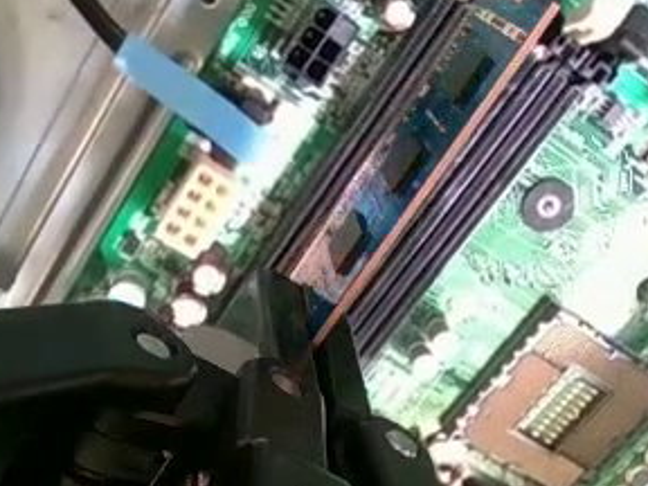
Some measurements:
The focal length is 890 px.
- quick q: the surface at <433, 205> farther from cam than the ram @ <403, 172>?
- yes
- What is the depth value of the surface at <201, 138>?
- The camera is 0.190m from the surface at <201, 138>.
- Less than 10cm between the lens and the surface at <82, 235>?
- no
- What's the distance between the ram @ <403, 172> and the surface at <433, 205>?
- 0.037m or so.
